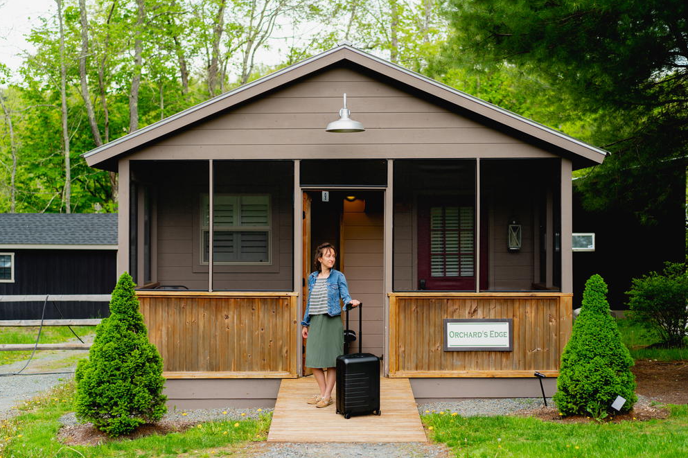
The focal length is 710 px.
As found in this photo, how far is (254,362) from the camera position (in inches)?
310

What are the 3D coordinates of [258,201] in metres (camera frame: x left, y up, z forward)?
(1.18, 0.37, 9.75)

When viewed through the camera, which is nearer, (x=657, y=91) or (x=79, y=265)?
(x=657, y=91)

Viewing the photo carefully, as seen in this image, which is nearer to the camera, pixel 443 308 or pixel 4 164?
pixel 443 308

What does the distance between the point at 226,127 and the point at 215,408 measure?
3.14 metres

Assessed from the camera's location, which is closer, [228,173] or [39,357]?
[228,173]

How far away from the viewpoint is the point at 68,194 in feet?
77.1

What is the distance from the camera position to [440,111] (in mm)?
7876

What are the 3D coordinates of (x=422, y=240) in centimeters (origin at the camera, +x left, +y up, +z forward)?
(-109, -15, 972)

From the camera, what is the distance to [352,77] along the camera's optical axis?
793cm

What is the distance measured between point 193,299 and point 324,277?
71.9 inches

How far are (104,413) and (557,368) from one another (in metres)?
4.77

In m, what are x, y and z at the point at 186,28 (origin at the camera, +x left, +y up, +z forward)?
(5.38, 6.85, 24.09)

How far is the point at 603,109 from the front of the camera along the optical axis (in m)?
8.99

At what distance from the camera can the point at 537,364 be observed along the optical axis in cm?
788

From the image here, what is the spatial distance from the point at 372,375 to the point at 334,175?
92.7 inches

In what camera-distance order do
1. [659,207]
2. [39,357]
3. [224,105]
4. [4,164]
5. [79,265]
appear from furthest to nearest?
1. [4,164]
2. [79,265]
3. [39,357]
4. [659,207]
5. [224,105]

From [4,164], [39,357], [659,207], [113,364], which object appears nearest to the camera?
[113,364]

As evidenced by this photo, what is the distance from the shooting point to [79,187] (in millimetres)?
25387

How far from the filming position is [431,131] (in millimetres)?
7876

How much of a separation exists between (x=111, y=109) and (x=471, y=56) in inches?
746

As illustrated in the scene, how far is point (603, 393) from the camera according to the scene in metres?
6.87

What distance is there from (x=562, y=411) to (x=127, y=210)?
507cm
